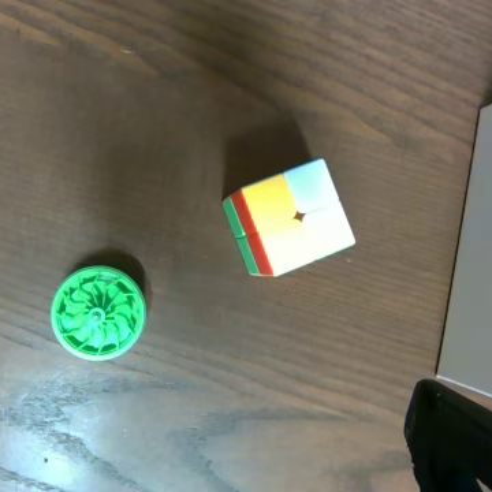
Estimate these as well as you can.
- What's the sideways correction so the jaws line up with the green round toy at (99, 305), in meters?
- left by 0.048 m
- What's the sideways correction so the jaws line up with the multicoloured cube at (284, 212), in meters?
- right by 0.050 m
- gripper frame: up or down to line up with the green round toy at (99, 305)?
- down
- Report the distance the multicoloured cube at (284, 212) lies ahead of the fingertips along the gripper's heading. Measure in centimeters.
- 14.5 cm
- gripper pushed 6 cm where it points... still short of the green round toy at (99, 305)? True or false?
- true
